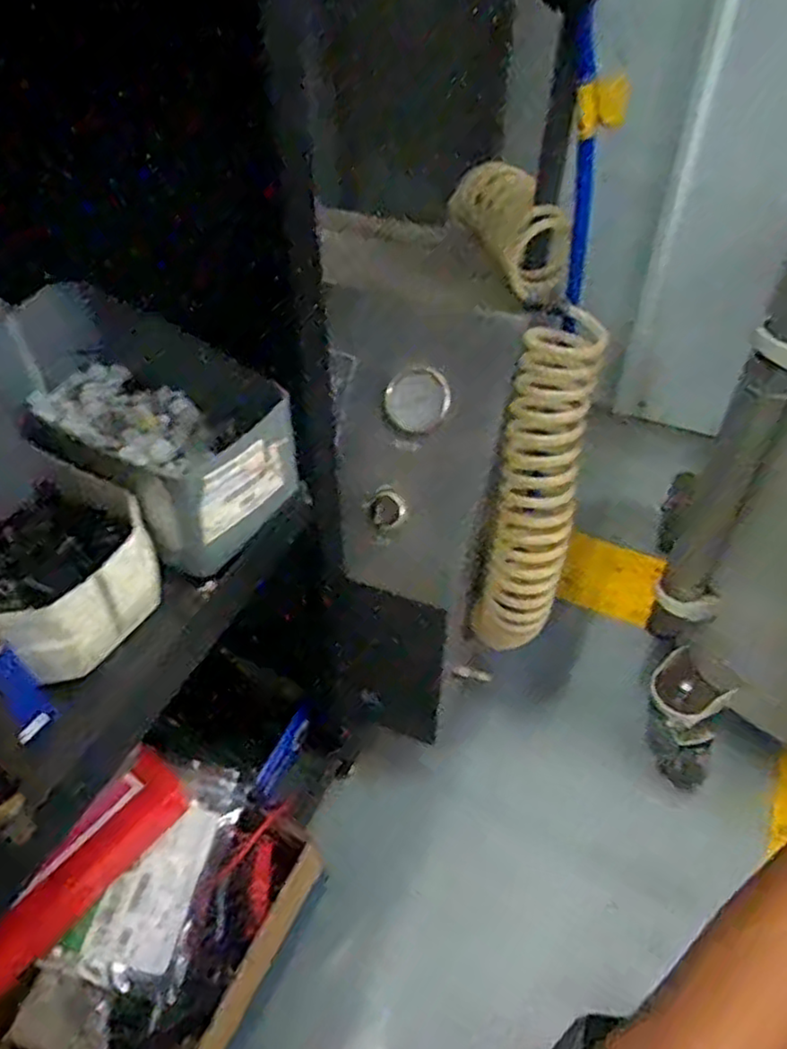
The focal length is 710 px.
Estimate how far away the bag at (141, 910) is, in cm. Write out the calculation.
Opposite edges: (236, 773), (87, 982)
Actual size ≈ 22.3 cm
Apparent size = √((236 − 87)² + (982 − 773)²) = 257 px
Distance = focal length × actual size ÷ apparent size = 710 × 22.3 ÷ 257 = 61.6 cm
